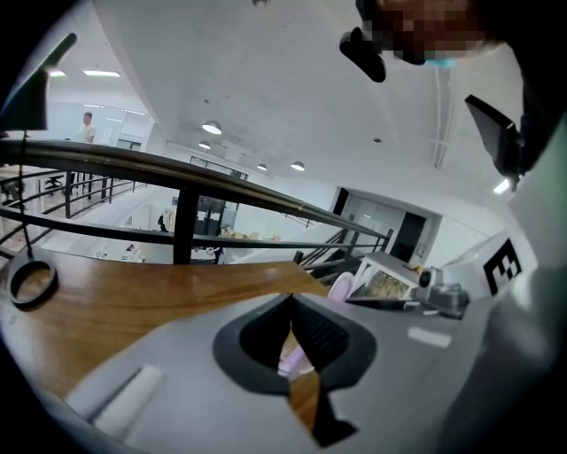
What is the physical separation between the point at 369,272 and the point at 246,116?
5.143 metres

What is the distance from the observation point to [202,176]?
0.317m

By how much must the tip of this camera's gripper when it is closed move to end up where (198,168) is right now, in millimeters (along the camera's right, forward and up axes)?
(-242, 196, 208)

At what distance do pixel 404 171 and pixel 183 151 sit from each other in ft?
27.363

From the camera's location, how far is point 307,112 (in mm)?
2763

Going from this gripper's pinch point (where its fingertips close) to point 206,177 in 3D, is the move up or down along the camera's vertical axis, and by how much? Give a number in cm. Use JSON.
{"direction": "up", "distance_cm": 18.7}

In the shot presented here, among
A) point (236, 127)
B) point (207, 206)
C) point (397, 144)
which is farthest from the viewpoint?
point (207, 206)

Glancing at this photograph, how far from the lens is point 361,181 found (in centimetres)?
389.3

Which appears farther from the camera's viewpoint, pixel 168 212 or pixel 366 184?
pixel 168 212

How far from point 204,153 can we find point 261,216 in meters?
4.086

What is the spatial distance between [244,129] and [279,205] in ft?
16.707

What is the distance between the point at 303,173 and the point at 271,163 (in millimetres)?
1851

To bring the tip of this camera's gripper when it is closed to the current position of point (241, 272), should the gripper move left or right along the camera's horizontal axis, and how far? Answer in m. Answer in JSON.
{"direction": "left", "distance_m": 0.147}

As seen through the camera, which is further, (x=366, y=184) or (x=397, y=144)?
(x=366, y=184)

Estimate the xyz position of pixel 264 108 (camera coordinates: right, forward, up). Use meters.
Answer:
(-0.560, 2.879, 3.160)

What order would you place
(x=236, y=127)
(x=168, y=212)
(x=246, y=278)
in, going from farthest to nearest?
1. (x=168, y=212)
2. (x=236, y=127)
3. (x=246, y=278)

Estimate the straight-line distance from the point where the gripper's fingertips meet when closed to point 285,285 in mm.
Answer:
330

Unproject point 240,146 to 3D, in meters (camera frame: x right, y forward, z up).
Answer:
(-1.991, 5.267, 3.538)

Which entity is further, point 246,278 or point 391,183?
point 391,183

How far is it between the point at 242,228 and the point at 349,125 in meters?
6.222

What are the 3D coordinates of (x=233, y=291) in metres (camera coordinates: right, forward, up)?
(-0.133, 0.310, -0.167)

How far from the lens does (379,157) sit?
11.156 feet

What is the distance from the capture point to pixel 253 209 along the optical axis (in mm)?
6509

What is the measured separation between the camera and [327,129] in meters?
3.276

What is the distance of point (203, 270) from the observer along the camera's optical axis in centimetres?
33.8

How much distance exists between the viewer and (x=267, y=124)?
142.22 inches

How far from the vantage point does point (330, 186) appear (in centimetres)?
520.5
